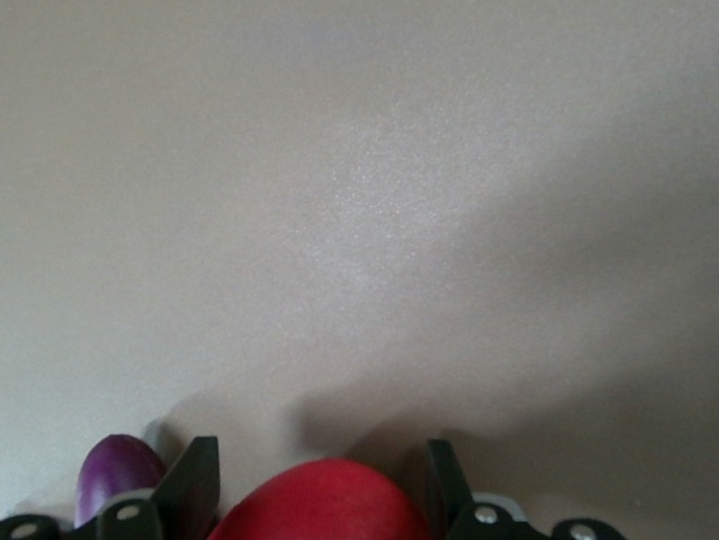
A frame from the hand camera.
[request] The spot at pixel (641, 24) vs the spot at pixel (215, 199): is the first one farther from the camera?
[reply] no
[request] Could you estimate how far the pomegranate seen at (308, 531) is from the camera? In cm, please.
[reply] around 12.9 cm
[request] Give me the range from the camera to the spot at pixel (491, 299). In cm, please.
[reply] around 14.8 cm
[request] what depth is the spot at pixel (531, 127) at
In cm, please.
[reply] around 14.0 cm
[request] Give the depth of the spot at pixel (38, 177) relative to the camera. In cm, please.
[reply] around 21.2 cm
